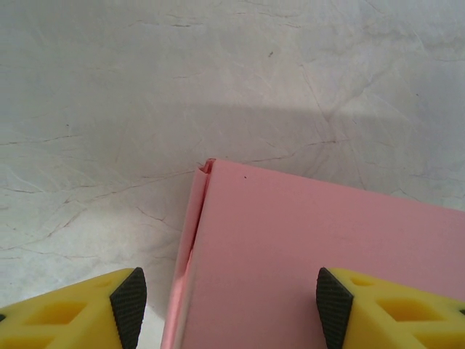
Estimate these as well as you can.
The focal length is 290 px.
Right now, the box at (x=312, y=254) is 3.5 cm from the gripper tips.
